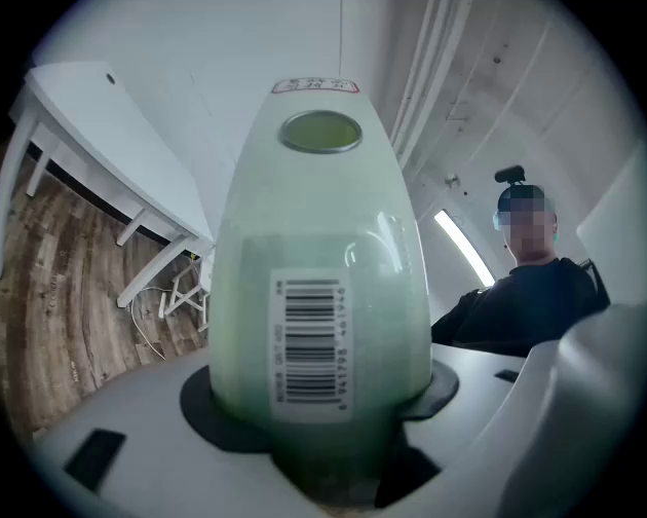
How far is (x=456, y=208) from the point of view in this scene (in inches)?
68.82

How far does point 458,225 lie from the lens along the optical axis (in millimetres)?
1460

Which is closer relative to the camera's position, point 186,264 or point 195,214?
point 195,214

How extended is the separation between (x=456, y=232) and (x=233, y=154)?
237.7 centimetres

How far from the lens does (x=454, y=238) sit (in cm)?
155.8

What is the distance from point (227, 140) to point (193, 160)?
284 millimetres

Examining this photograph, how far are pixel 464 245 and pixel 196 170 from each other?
2.746m

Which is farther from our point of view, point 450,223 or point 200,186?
point 450,223

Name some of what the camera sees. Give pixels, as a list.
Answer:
- barcode label [310, 345]
- board [316, 253]

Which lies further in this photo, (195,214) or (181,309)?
(181,309)

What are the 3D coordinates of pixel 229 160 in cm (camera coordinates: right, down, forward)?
(-73.3, -76.9, 98.2)

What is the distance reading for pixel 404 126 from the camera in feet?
3.801

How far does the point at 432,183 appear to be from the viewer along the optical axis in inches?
80.07

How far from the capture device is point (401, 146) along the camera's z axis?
1.366m

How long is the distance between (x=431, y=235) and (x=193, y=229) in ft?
9.471

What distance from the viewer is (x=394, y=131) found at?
126.1 cm

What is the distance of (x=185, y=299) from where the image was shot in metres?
0.775

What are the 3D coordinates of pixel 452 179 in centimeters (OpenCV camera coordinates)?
(130.0, -80.2, 119.8)
